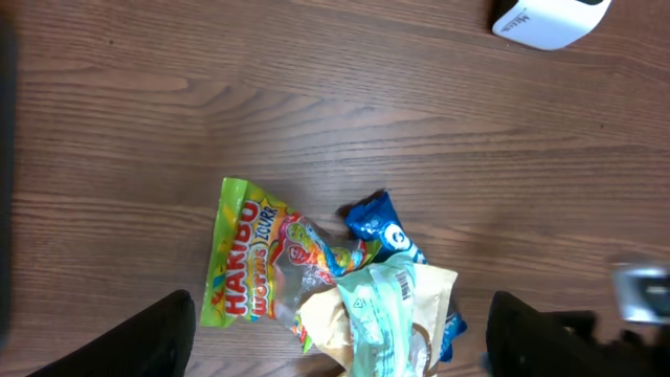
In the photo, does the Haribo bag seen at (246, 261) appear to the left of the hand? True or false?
True
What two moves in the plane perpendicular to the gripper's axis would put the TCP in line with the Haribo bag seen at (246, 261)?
Shift 8.4 centimetres left and 12.7 centimetres down.
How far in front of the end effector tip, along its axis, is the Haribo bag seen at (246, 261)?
It's 18.4 centimetres.
